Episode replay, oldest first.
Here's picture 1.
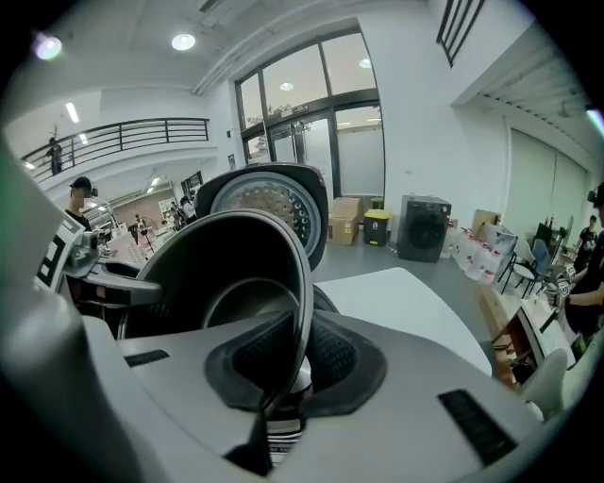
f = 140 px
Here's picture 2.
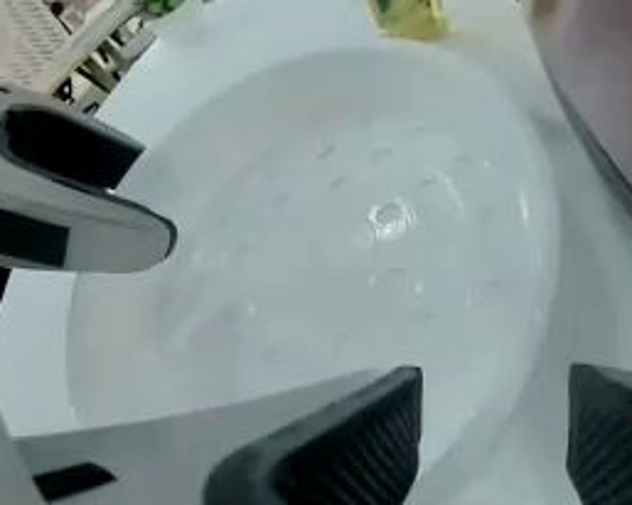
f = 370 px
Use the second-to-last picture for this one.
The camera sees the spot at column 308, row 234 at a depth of 1ft.
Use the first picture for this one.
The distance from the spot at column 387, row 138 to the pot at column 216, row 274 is 9ft.
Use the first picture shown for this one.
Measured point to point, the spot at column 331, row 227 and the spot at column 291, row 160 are 6ft apart.
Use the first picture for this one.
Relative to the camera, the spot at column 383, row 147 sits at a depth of 7ft.
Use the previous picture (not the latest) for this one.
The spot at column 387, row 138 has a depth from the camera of 6ft.
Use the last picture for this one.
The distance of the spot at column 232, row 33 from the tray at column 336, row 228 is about 1ft.
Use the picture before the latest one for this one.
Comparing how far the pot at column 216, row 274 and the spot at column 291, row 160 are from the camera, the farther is the spot at column 291, row 160.
